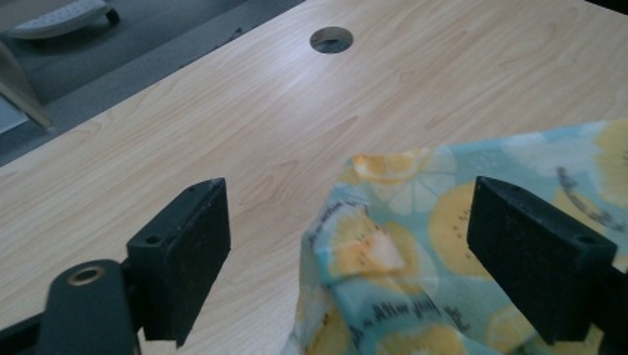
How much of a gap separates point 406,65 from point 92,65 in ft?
4.755

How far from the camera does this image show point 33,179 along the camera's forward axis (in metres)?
0.289

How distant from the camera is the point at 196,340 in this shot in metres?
0.208

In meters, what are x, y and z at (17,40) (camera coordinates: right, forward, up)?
(-1.338, 1.442, 0.619)

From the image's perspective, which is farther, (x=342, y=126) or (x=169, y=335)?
(x=342, y=126)

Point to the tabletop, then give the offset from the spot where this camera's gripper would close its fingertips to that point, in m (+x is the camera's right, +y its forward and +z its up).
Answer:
[331, 39], offset (0.010, 0.259, 0.169)

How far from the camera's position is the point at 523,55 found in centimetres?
32.6

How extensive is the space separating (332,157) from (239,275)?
0.121 meters

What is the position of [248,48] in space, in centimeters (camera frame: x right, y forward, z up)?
(-7.5, 36.5, 14.8)

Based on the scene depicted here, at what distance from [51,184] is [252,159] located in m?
0.183

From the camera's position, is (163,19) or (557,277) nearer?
(557,277)

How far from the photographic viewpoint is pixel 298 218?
24.9 centimetres

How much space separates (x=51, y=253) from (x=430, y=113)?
1.105 feet

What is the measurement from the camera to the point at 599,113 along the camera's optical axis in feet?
0.920

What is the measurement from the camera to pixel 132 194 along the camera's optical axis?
0.894 ft

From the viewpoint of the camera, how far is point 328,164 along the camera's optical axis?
0.273 meters

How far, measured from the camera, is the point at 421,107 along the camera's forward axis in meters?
0.299

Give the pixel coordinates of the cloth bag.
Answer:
(385, 252)

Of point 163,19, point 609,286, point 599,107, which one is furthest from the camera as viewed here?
point 163,19
